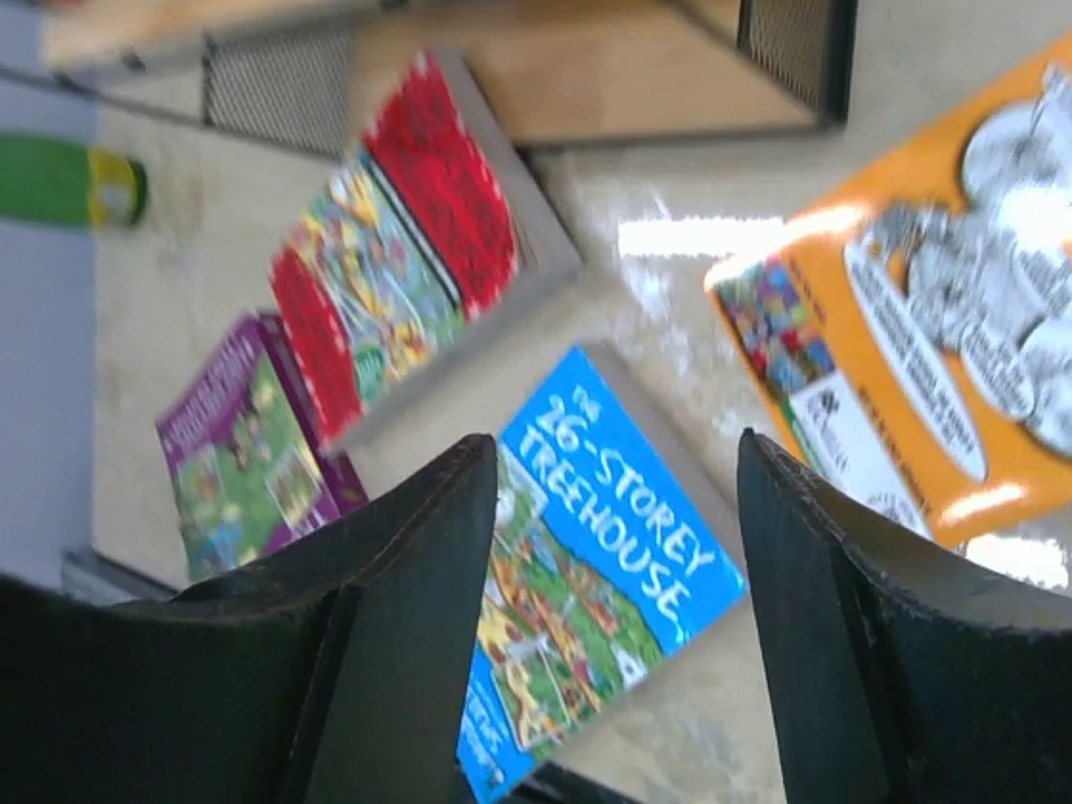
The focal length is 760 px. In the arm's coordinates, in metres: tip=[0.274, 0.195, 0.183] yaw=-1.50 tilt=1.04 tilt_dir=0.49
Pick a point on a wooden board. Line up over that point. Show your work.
Wooden board: pixel (580, 58)
Spot straight below the gripper: (852, 417)
Offset right in the image ~ -0.122 m
Offset up in the image ~ 0.161 m
Image right, in the arm's axes = (cos(yaw), sin(yaw)) = (cos(-1.50), sin(-1.50)) = (0.071, -0.997)
Image up, in the arm's axes = (-sin(yaw), cos(yaw)) = (0.997, 0.071)
Move = offset right * image right + offset up * image up = -0.122 * (0.071, -0.997) + 0.161 * (0.997, 0.071) = (0.152, 0.133) m
New position = tip + move = (0.274, 0.195) + (0.152, 0.133) = (0.426, 0.328) m
Length of the move = sqrt(0.152**2 + 0.133**2) = 0.202 m
Lined up before the move (within 0.02 m)? 0.202 >= 0.02, so no
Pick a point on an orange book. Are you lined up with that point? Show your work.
Orange book: pixel (973, 335)
Spot straight below the gripper: (852, 417)
Offset right in the image ~ 0.041 m
Offset up in the image ~ 0.027 m
Image right, in the arm's axes = (cos(yaw), sin(yaw)) = (cos(-1.50), sin(-1.50)) = (0.071, -0.997)
Image up, in the arm's axes = (-sin(yaw), cos(yaw)) = (0.997, 0.071)
Move = offset right * image right + offset up * image up = 0.041 * (0.071, -0.997) + 0.027 * (0.997, 0.071) = (0.030, -0.039) m
New position = tip + move = (0.274, 0.195) + (0.030, -0.039) = (0.304, 0.156) m
Length of the move = sqrt(0.030**2 + (-0.039)**2) = 0.049 m
Lined up (within 0.02 m)? 0.049 >= 0.02, so no
